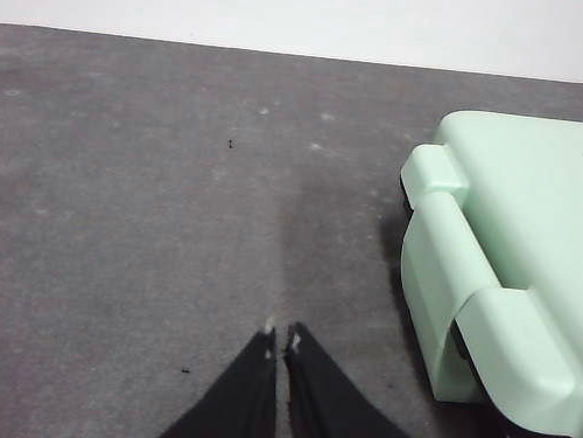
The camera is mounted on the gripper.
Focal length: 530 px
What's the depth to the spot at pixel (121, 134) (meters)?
About 0.442 m
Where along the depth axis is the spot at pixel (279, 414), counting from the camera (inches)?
About 9.4 in
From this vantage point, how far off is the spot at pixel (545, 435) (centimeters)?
About 18.0 cm
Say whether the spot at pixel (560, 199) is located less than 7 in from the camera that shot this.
No
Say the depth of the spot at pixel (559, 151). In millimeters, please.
About 301 mm
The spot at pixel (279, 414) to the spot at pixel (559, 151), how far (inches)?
About 8.3 in
